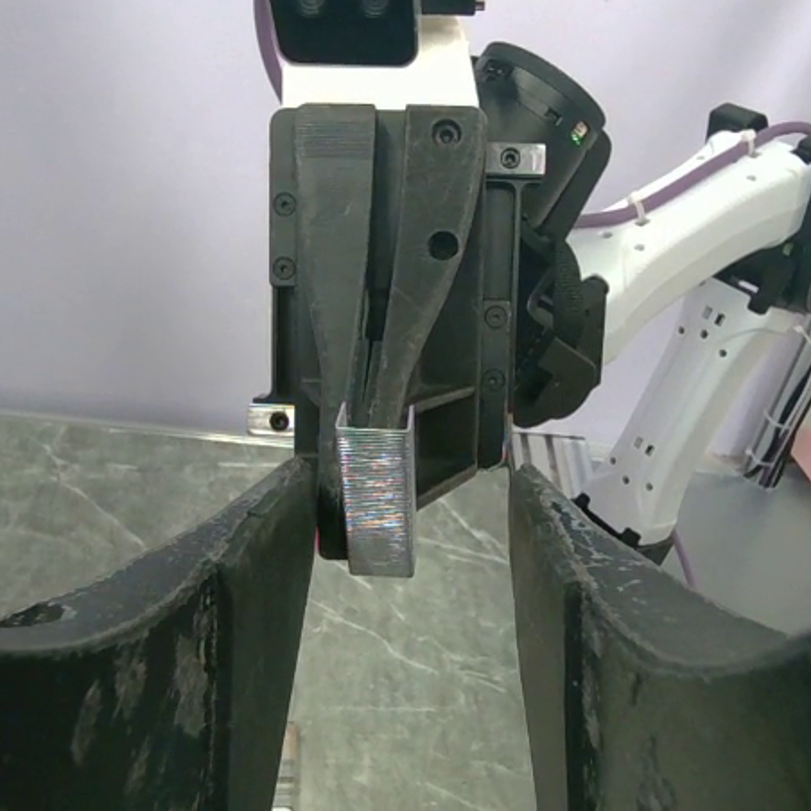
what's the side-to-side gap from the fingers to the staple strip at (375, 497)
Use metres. 0.007 left
